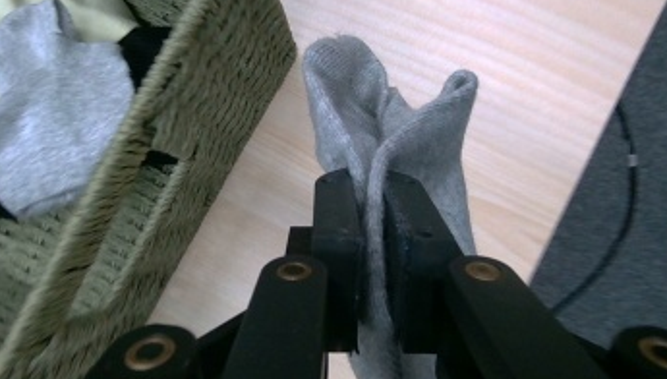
Prompt: Between point (205, 113) and point (472, 325), which is further from where the shot was taken? Tell me briefly.
Response: Looking at point (472, 325) and point (205, 113), the one further back is point (205, 113).

Prompt: depth check: point (202, 37) vs point (492, 184), which is farther
Tell me briefly.
Response: Looking at point (202, 37) and point (492, 184), the one further back is point (492, 184).

Prompt: Distance of point (354, 300) from the lens? Roughly is fine. Tell me briefly.
Response: The distance between the lens and point (354, 300) is 0.08 m.

Prompt: Is point (70, 33) at a shallower depth than point (613, 374)?
Response: No.

Prompt: How far would I have to move to get from point (70, 33) to point (613, 374) in a straight line? Roughly is fine. Tell me briefly.
Response: distance from point (70, 33) to point (613, 374) is roughly 0.27 m

